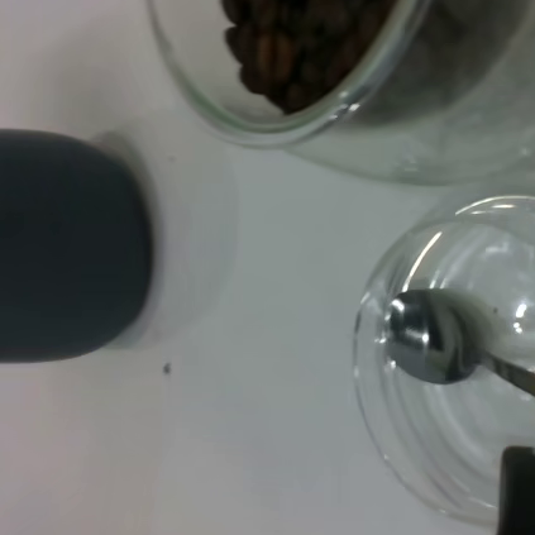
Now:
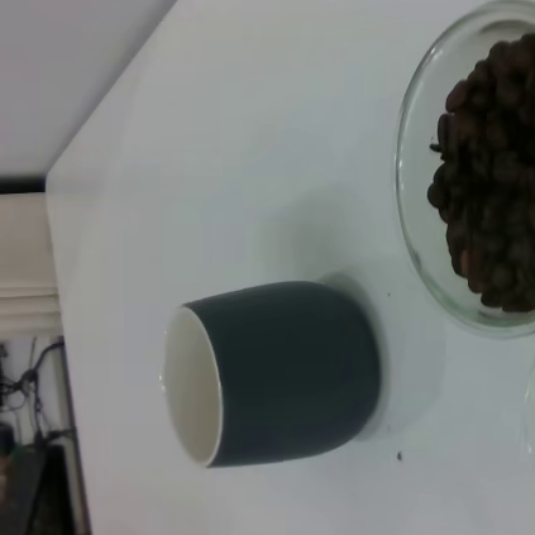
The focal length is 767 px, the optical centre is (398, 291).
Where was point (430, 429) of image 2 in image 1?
[207, 334]
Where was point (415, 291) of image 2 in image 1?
[203, 155]
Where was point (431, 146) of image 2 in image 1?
out of view
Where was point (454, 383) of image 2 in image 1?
[241, 275]
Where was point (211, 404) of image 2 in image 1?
out of view
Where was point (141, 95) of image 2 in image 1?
out of view
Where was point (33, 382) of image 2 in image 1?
out of view
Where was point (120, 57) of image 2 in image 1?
out of view
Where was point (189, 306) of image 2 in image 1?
out of view
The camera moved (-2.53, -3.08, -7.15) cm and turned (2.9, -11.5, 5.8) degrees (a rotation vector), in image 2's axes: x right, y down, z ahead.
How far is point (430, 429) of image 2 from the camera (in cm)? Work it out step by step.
Same point in image 1: (207, 334)
Lens distortion: small
Without the rotation = (207, 334) rotated by (-2.9, 11.5, -5.8) degrees = (371, 382)
Shift in x = 371 − 430 = -59 px
Pixels from centre = 371 − 398 = -27 px
Depth = (focal length × move right − pixels from centre × move ahead) / shift = (767 × (-2.53) − (-27) × (-7.15)) / (-59) = (-1940.51 − 193.05) / (-59) = -2133.56 / (-59) = 36.2 cm
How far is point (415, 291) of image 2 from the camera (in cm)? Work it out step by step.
Same point in image 1: (203, 155)
Lens distortion: small
Without the rotation = (203, 155) rotated by (-2.9, 11.5, -5.8) degrees = (351, 210)
Shift in y = 210 − 291 = -81 px
Pixels from centre = 210 − 291 = -81 px
Depth = (focal length × move down − pixels from centre × move ahead) / shift = (767 × (-3.08) − (-81) × (-7.15)) / (-81) = (-2362.36 − 579.15) / (-81) = -2941.51 / (-81) = 36.3 cm
